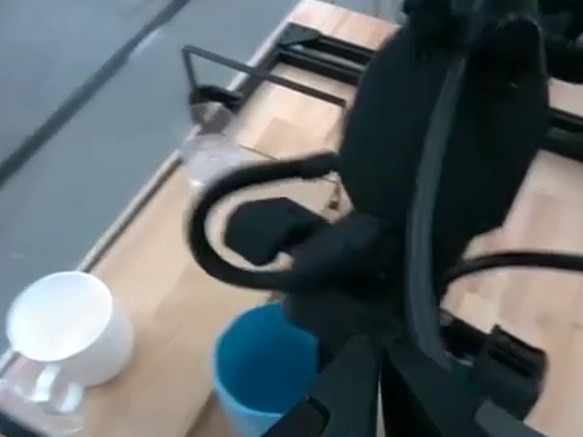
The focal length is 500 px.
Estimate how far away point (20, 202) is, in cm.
168.8
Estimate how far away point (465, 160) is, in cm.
15.7
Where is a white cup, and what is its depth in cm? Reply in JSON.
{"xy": [71, 331], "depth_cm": 42.8}
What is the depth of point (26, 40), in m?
2.136
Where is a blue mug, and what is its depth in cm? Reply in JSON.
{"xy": [265, 354], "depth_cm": 34.8}
